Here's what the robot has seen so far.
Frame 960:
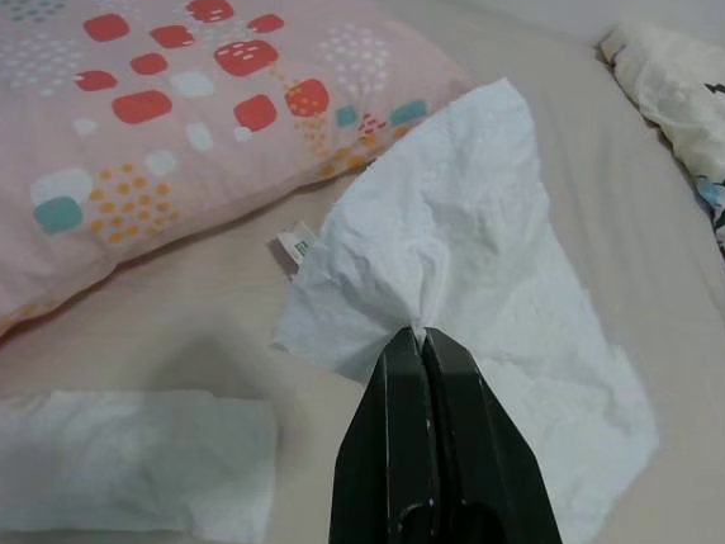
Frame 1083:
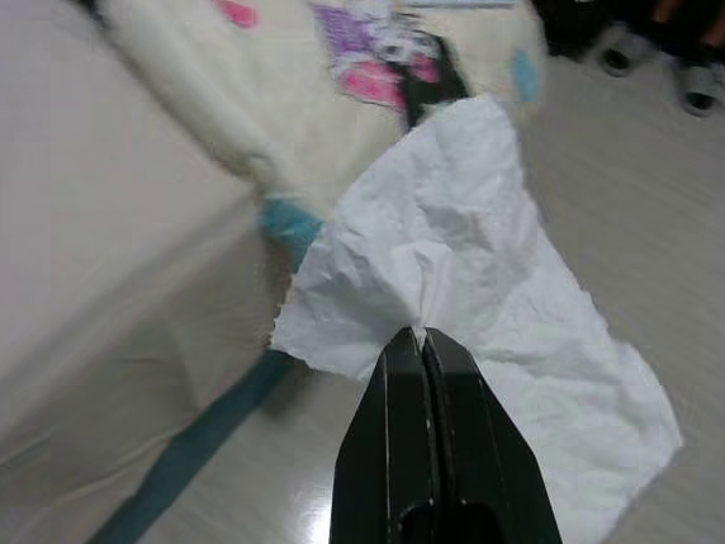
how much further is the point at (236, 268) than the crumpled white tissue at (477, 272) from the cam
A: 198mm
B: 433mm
B: 433mm

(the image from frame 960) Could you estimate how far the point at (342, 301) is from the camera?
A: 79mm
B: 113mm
B: 113mm

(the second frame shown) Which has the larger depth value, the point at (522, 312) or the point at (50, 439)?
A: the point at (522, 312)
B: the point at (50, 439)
B: the point at (50, 439)

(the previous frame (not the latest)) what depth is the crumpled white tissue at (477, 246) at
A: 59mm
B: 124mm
B: 124mm

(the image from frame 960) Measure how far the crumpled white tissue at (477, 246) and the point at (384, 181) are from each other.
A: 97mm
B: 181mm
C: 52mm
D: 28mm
D: 28mm

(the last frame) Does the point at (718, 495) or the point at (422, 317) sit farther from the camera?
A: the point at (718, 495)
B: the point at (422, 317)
A: the point at (718, 495)

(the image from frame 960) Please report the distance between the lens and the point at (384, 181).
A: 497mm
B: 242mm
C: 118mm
C: 118mm

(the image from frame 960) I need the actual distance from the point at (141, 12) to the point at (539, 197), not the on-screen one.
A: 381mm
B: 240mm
A: 381mm

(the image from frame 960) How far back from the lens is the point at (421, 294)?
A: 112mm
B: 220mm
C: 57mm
A: 112mm

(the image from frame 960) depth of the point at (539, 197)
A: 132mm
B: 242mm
A: 132mm

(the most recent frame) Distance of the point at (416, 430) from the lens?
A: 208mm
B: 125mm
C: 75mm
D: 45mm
C: 75mm

